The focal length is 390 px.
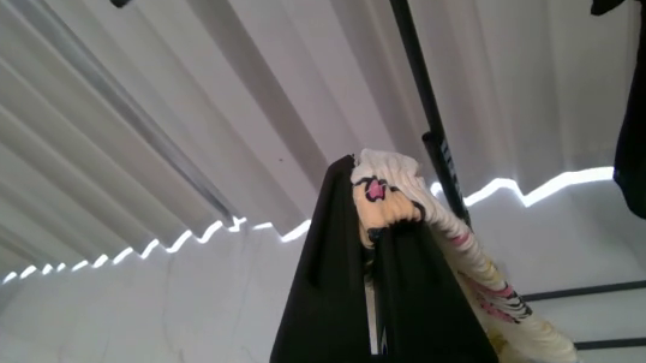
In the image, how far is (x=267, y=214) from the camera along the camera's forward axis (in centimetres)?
160.4

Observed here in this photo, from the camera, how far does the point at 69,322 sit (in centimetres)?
183.0

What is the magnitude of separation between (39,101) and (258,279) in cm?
100.5

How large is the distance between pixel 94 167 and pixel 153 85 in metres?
0.57

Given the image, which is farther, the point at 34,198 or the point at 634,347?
the point at 34,198

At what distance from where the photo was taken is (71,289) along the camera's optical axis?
196.8 centimetres

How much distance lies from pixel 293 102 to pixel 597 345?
3.355 feet

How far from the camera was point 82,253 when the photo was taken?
2.05m

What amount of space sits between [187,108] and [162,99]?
0.308ft

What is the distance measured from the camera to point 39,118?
1.39m

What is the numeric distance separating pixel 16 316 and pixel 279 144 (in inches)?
72.29

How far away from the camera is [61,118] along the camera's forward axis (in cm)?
138.4

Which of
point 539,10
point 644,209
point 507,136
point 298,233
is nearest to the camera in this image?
point 644,209

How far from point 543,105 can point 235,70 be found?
889 millimetres

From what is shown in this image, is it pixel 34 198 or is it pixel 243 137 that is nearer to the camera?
pixel 243 137

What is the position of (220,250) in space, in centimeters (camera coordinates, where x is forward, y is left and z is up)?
(168.6, 44.2, -30.1)

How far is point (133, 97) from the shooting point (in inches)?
51.13

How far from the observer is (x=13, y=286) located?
2.21 m

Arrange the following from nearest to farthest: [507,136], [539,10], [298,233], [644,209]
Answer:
1. [644,209]
2. [539,10]
3. [507,136]
4. [298,233]

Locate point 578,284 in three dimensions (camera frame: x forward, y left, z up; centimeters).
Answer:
(104.5, -69.8, -28.1)

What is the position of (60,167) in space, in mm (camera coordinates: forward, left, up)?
(1573, 1068, 56)

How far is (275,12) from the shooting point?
0.98 m
